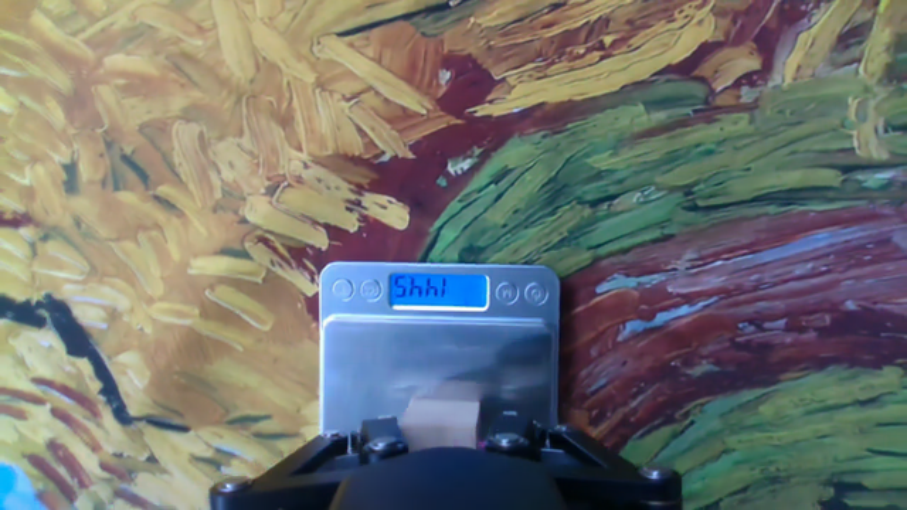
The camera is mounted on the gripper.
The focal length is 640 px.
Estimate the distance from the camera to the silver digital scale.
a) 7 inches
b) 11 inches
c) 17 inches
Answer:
b) 11 inches
